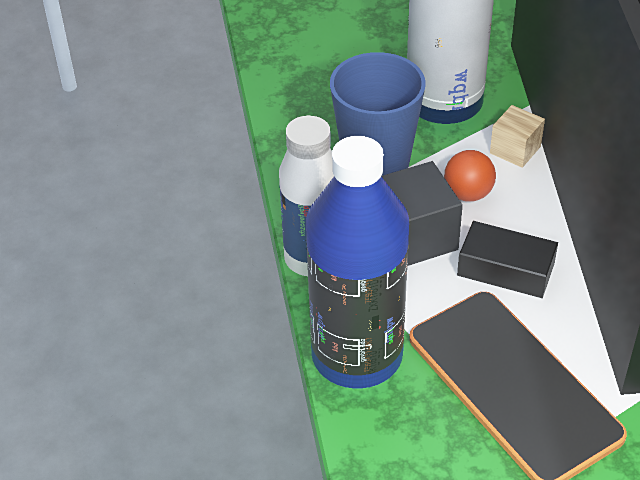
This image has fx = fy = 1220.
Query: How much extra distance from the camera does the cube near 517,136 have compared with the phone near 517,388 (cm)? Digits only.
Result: 13.8
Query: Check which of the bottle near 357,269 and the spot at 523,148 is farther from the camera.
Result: spot at 523,148
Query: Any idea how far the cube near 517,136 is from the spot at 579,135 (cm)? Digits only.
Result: 8.7
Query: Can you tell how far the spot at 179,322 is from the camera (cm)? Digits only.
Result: 202.0
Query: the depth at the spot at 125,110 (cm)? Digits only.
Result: 238.6
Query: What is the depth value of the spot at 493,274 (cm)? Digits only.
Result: 88.2
